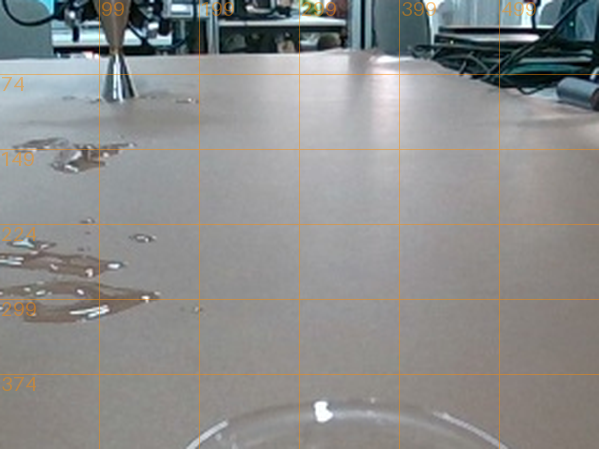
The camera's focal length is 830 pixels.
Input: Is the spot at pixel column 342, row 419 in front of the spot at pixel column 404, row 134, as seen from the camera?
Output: yes
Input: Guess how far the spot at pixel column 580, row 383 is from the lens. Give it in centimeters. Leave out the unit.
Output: 26.8
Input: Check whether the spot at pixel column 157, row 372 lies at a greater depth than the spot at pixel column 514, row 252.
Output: no
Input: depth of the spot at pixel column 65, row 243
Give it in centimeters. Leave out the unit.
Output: 42.7
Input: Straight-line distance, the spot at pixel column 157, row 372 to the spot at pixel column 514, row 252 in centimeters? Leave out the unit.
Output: 20.3
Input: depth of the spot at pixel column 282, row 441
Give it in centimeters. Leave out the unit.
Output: 22.1
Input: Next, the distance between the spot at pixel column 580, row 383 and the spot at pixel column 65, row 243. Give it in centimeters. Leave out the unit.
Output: 26.8
